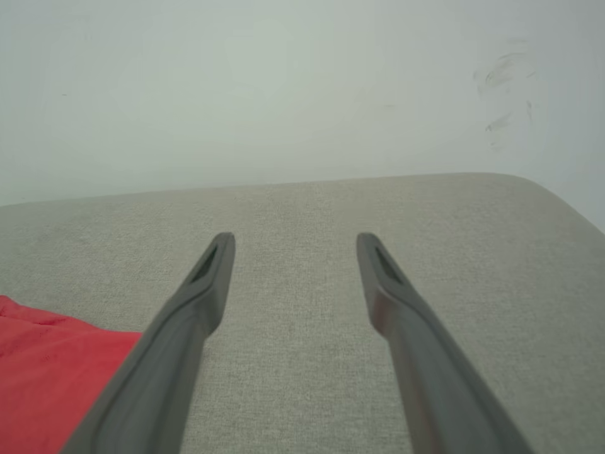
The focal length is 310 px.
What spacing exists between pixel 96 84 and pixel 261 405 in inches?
26.86

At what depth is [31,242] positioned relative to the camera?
16.26 inches

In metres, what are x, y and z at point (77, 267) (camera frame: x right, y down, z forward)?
(-0.267, 0.048, 0.351)

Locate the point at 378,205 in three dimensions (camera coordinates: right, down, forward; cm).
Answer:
(10.0, -2.9, 41.1)

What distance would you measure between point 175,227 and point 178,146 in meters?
0.318

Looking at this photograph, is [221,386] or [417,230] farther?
[417,230]

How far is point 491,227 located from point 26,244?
61.1cm

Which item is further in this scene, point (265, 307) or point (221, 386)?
point (265, 307)

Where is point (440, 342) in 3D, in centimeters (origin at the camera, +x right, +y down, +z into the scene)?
(3.0, 2.5, 6.7)

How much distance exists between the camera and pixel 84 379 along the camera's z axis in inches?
8.72

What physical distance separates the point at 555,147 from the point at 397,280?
0.727m

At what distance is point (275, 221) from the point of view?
399 mm

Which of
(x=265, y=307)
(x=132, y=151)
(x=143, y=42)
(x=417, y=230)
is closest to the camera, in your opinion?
(x=265, y=307)

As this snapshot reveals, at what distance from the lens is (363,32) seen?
1.712ft

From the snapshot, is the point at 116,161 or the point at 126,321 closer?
the point at 126,321

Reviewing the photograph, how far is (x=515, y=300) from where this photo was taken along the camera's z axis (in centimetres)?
27.0

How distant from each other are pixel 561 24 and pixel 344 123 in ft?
1.280

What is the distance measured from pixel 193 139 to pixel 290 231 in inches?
15.65

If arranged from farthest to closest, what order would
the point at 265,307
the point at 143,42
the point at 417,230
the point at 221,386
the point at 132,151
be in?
1. the point at 132,151
2. the point at 143,42
3. the point at 417,230
4. the point at 265,307
5. the point at 221,386

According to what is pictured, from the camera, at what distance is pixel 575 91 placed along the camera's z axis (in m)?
0.549

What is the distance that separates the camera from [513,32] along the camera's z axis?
0.507 metres

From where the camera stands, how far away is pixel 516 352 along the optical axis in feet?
0.761

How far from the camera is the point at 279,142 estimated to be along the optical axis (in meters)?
0.636
